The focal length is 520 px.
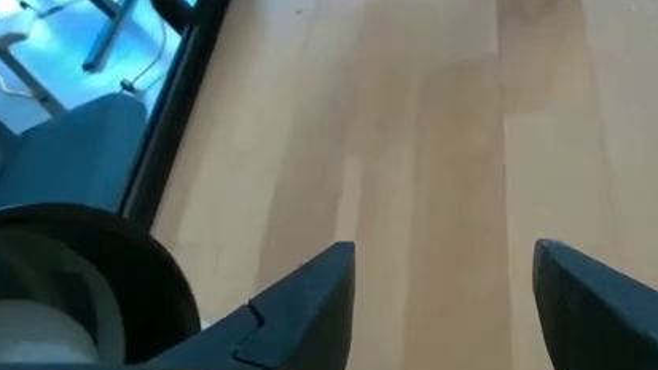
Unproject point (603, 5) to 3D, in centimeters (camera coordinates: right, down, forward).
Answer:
(15.4, -10.1, 27.2)

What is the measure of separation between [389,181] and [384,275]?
0.06 metres

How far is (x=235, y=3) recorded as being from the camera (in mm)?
482

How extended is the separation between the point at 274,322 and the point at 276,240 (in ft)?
0.78

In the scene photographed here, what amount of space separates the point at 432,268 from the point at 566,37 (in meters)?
0.15

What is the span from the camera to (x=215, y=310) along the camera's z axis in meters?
0.30

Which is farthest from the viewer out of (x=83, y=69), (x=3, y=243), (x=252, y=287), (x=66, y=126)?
(x=83, y=69)

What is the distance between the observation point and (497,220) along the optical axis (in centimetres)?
24.1

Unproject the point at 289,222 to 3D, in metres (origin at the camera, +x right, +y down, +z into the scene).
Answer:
(-0.023, 0.022, 0.310)

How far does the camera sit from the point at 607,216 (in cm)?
21.5

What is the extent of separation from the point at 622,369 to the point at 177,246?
0.31 metres

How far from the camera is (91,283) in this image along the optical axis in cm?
21.2

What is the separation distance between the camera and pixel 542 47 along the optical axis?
0.916 ft

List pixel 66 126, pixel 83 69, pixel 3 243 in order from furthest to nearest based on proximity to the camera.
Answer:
pixel 83 69, pixel 66 126, pixel 3 243

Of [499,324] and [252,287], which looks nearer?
[499,324]

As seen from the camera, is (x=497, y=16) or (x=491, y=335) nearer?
(x=491, y=335)

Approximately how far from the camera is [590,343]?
0.08 meters

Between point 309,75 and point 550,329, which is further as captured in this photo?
point 309,75

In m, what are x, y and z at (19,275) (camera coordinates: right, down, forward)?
(-0.109, 0.032, 0.194)

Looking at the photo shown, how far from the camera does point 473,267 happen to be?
0.773 ft

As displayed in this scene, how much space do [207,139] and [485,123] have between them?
0.695ft

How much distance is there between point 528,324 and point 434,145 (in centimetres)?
11.2

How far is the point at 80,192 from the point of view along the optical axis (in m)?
1.22
